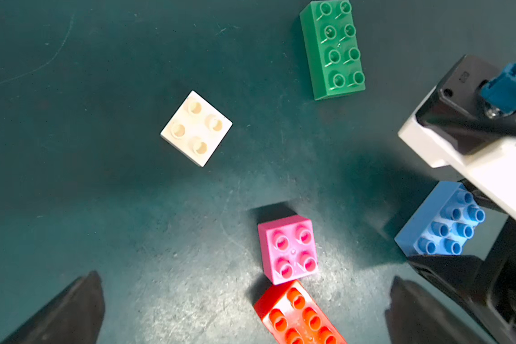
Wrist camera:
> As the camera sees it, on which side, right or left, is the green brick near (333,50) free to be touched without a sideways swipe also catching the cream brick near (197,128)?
Right
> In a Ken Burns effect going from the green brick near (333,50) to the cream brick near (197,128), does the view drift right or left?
Left
